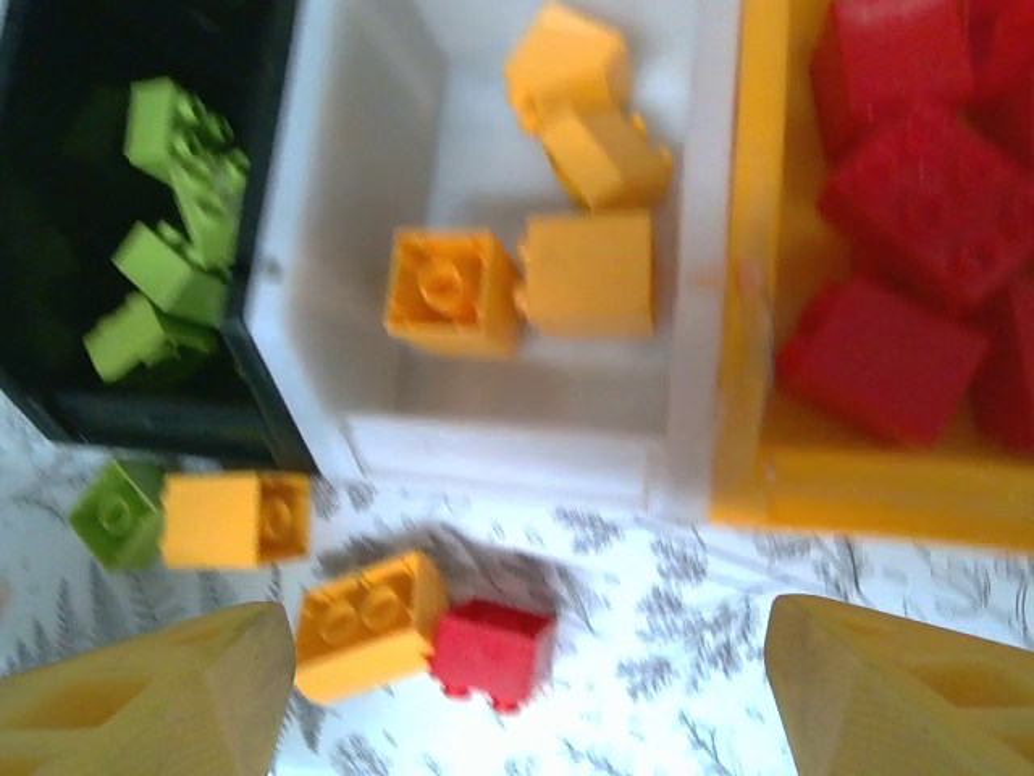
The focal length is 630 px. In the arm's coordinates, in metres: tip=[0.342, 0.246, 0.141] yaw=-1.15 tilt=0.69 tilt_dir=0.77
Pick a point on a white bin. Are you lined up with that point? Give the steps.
White bin: at (501, 437)
Spot straight below the gripper: (625, 565)
Error right in the image: about -0.029 m
Error up in the image: about 0.039 m
Image right, in the arm's axes = (cos(yaw), sin(yaw)) = (cos(-1.15), sin(-1.15)) = (0.408, -0.913)
Image up, in the arm's axes = (-sin(yaw), cos(yaw)) = (0.913, 0.408)
Move = error right * image right + error up * image up = -0.029 * (0.408, -0.913) + 0.039 * (0.913, 0.408) = (0.024, 0.042) m
New position = tip + move = (0.342, 0.246) + (0.024, 0.042) = (0.366, 0.288) m
Distance to move = sqrt(0.024^2 + 0.042^2) = 0.048 m
Lined up (within 0.02 m)? 0.048 >= 0.02, so no
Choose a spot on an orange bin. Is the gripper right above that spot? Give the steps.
Orange bin: at (752, 243)
Spot straight below the gripper: (625, 565)
Error right in the image: about 0.040 m
Error up in the image: about 0.073 m
Image right, in the arm's axes = (cos(yaw), sin(yaw)) = (cos(-1.15), sin(-1.15)) = (0.408, -0.913)
Image up, in the arm's axes = (-sin(yaw), cos(yaw)) = (0.913, 0.408)
Move = error right * image right + error up * image up = 0.040 * (0.408, -0.913) + 0.073 * (0.913, 0.408) = (0.083, -0.007) m
New position = tip + move = (0.342, 0.246) + (0.083, -0.007) = (0.425, 0.239) m
Distance to move = sqrt(0.083^2 + (-0.007)^2) = 0.083 m
Lined up (within 0.02 m)? 0.083 >= 0.02, so no
